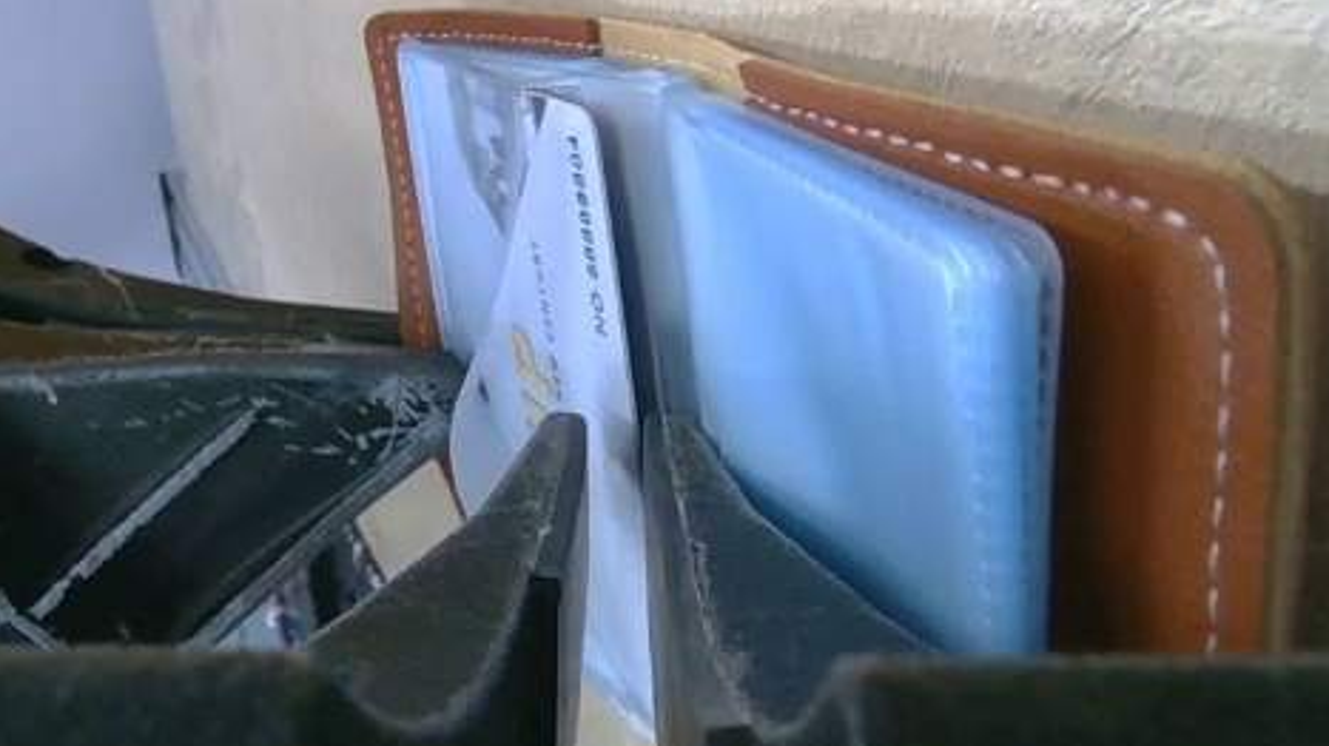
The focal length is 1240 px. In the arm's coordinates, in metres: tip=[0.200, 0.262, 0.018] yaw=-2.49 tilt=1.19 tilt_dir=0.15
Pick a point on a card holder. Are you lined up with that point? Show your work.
Card holder: pixel (1176, 232)
Spot straight below the gripper: (696, 415)
Offset right in the picture ≈ 0.069 m
Offset up in the picture ≈ 0.049 m
Picture right, in the arm's axes = (cos(yaw), sin(yaw)) = (cos(-2.49), sin(-2.49)) = (-0.795, -0.606)
Picture up, in the arm's axes = (-sin(yaw), cos(yaw)) = (0.606, -0.795)
Move = offset right × picture right + offset up × picture up = 0.069 × (-0.795, -0.606) + 0.049 × (0.606, -0.795) = (-0.025, -0.081) m
Goal = tip + move = (0.200, 0.262) + (-0.025, -0.081) = (0.175, 0.181) m
Length of the move = √((-0.025)² + (-0.081)²) = 0.085 m
Lined up (within 0.02 m)? 0.085 ≥ 0.02, so no
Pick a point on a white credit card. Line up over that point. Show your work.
White credit card: pixel (547, 365)
Spot straight below the gripper: (696, 415)
Offset right in the picture ≈ -0.013 m
Offset up in the picture ≈ 0.004 m
Picture right, in the arm's axes = (cos(yaw), sin(yaw)) = (cos(-2.49), sin(-2.49)) = (-0.795, -0.606)
Picture up, in the arm's axes = (-sin(yaw), cos(yaw)) = (0.606, -0.795)
Move = offset right × picture right + offset up × picture up = -0.013 × (-0.795, -0.606) + 0.004 × (0.606, -0.795) = (0.013, 0.005) m
Goal = tip + move = (0.200, 0.262) + (0.013, 0.005) = (0.213, 0.267) m
Length of the move = √(0.013² + 0.005²) = 0.014 m
Lined up already (within 0.02 m)? 0.014 < 0.02, so yes
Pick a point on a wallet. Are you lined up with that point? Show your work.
Wallet: pixel (1042, 274)
Spot straight below the gripper: (696, 415)
Offset right in the picture ≈ 0.062 m
Offset up in the picture ≈ 0.045 m
Picture right, in the arm's axes = (cos(yaw), sin(yaw)) = (cos(-2.49), sin(-2.49)) = (-0.795, -0.606)
Picture up, in the arm's axes = (-sin(yaw), cos(yaw)) = (0.606, -0.795)
Move = offset right × picture right + offset up × picture up = 0.062 × (-0.795, -0.606) + 0.045 × (0.606, -0.795) = (-0.022, -0.073) m
Goal = tip + move = (0.200, 0.262) + (-0.022, -0.073) = (0.178, 0.189) m
Length of the move = √((-0.022)² + (-0.073)²) = 0.076 m
Lined up (within 0.02 m)? 0.076 ≥ 0.02, so no
